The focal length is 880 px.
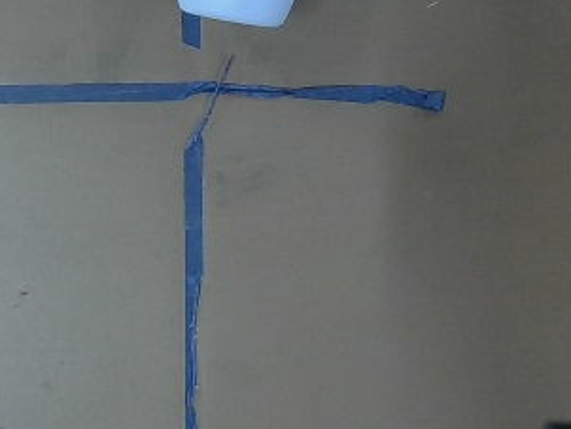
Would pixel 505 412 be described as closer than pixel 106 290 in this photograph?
No

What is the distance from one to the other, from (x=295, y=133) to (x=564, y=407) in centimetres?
21.3

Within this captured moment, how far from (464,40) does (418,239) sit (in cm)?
10.9

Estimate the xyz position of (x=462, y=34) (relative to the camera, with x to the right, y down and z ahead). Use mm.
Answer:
(94, -96, 473)

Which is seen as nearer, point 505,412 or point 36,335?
point 36,335

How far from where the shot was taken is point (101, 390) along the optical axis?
48.3 cm

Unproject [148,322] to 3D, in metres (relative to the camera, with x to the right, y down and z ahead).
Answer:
(-0.075, 0.058, 0.479)

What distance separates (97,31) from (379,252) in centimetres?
19.3

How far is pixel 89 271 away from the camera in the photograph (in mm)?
471

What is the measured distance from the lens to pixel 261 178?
474 mm

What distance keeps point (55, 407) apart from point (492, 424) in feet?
0.787

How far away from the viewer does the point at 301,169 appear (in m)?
0.475

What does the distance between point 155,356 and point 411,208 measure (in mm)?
160

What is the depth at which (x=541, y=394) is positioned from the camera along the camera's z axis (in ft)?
1.672

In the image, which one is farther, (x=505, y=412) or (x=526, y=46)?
(x=505, y=412)

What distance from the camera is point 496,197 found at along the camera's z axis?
0.489 m

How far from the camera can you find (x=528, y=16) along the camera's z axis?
1.560 ft

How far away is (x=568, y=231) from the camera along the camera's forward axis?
49.7 centimetres

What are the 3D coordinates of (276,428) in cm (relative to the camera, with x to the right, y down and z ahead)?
(-0.5, 11.6, 49.7)

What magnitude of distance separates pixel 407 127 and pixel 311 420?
6.64 inches

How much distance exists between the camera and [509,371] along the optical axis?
1.659ft
